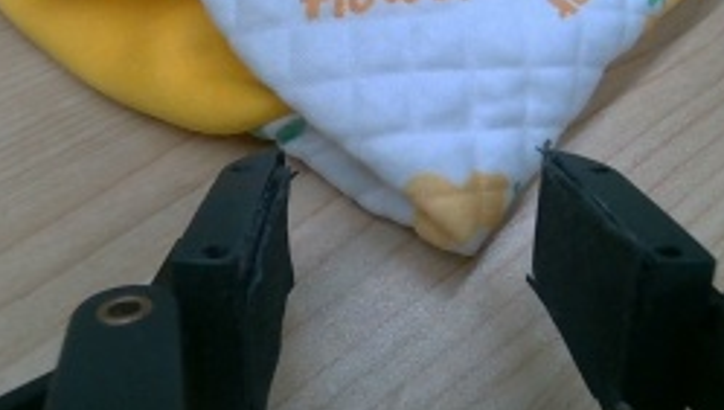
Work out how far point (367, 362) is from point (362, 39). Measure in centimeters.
About 5.8cm, straight-line.

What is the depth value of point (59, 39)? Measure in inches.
Its depth is about 5.4in.

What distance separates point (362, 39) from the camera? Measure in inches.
Roughly 4.5in.

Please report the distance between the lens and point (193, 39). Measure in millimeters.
Roughly 131mm from the viewpoint.

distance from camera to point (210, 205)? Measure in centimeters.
8.3cm from the camera.

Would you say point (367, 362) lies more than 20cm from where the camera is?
no

